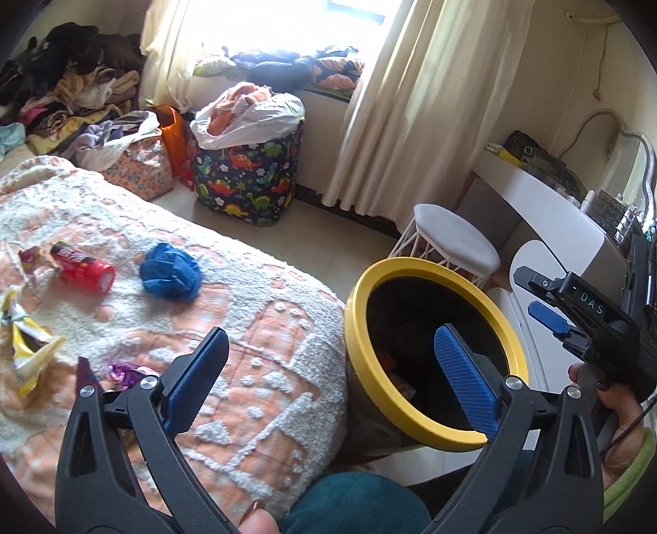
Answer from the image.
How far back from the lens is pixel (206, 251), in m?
0.262 meters
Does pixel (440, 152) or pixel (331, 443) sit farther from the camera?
pixel (440, 152)
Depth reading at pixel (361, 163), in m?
1.101 meters
